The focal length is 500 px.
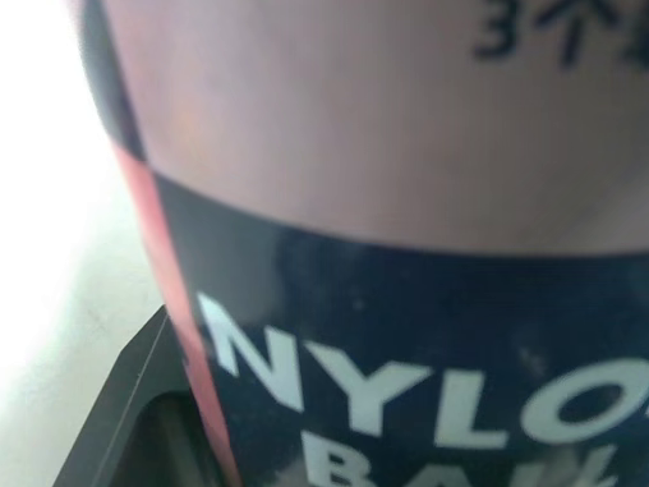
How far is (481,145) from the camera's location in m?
0.04

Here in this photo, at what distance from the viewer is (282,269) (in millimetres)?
46

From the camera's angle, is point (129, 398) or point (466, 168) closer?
point (466, 168)

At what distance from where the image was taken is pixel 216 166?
4.3 centimetres

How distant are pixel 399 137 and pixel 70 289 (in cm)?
13.0

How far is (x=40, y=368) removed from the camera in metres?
0.14

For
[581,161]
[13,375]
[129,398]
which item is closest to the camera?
[581,161]

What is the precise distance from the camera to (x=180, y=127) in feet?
0.14

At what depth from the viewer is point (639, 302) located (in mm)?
43

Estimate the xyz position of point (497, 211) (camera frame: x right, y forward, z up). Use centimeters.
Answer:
(1.4, 3.9, 0.3)

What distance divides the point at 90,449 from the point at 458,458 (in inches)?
1.62

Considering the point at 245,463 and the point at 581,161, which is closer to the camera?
the point at 581,161

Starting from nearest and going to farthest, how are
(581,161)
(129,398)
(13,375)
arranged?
1. (581,161)
2. (129,398)
3. (13,375)

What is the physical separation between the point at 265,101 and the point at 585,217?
2.7cm

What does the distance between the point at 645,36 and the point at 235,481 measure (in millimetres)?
65

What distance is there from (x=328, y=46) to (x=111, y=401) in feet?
0.16

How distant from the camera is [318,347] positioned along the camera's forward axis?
50 millimetres

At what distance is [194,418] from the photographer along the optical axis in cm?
6.5

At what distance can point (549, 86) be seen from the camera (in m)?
0.03

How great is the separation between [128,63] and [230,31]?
1.1 cm

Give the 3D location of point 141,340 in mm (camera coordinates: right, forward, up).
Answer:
(-24, 69, -13)

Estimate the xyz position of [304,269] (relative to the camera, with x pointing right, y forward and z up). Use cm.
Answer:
(-0.2, 4.5, -0.2)
